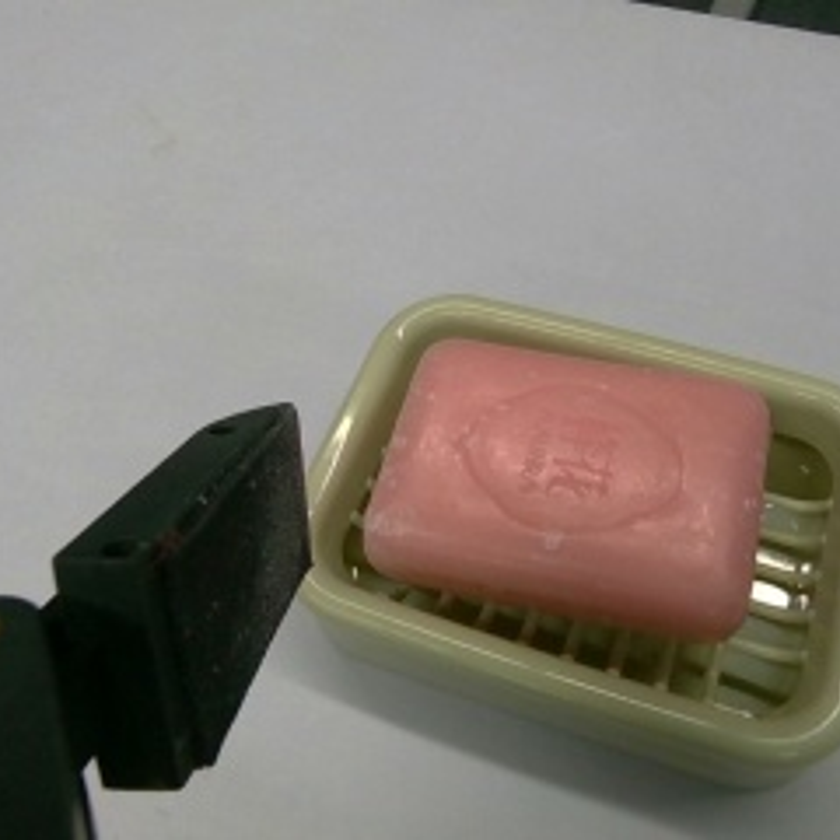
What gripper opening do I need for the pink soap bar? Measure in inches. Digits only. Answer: 2.1
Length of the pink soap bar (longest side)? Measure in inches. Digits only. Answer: 3.0
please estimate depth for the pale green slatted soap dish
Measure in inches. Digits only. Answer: 5.7
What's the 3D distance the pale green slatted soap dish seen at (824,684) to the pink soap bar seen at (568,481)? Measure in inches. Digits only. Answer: 2.4
